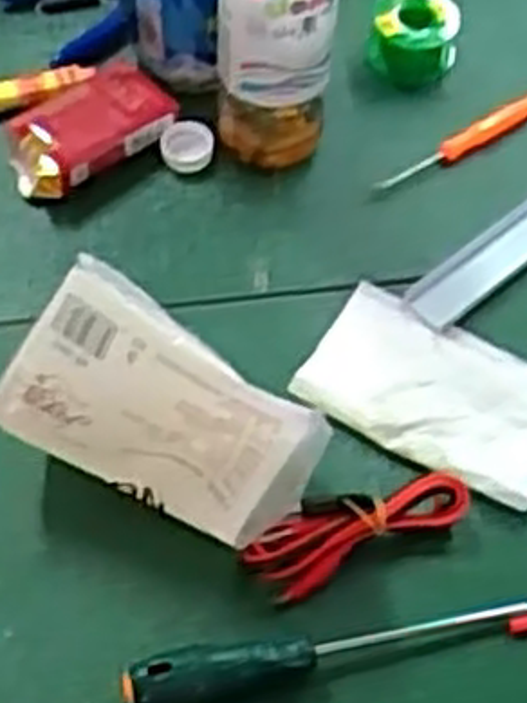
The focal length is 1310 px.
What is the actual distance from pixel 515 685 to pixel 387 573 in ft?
0.260

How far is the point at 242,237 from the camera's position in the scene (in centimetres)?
74.3

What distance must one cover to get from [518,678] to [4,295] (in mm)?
337

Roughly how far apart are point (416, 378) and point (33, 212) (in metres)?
0.239

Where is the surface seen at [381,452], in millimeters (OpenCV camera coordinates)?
(60, 52, 668)

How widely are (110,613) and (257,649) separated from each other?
0.263ft

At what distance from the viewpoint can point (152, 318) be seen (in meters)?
0.580

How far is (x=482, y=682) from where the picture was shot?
1.984ft

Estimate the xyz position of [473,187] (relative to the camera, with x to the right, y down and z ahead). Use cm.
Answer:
(12.1, -9.4, 77.0)

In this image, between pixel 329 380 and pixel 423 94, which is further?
pixel 423 94

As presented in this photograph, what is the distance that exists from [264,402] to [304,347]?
0.139 metres

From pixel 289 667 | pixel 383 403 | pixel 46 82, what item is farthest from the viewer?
pixel 46 82

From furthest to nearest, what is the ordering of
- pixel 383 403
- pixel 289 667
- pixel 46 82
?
pixel 46 82 > pixel 383 403 > pixel 289 667

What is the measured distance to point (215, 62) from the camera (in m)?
0.778

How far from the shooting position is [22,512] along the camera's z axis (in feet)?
2.122

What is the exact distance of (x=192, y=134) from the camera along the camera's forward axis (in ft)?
2.528

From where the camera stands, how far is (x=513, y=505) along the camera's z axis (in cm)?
64.6

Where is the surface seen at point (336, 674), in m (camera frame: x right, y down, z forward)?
(0.034, 0.151, 0.602)

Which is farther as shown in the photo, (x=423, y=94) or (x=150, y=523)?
(x=423, y=94)

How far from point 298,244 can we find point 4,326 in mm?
170

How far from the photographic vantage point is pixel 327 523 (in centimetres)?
62.5

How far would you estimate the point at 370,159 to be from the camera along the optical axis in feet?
2.557

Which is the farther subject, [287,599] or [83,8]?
[83,8]
